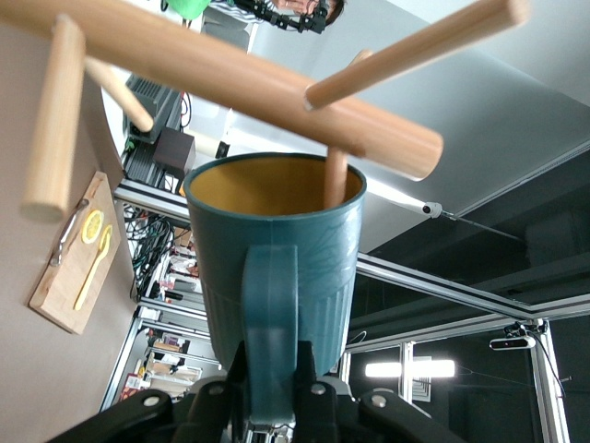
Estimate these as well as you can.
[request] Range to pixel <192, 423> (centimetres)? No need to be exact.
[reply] Roughly 9 centimetres from the viewpoint.
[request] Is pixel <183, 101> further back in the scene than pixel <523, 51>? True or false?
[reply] False.
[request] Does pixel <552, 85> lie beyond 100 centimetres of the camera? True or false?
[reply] True.
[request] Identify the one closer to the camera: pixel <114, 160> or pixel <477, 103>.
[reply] Pretty sure it's pixel <114, 160>.
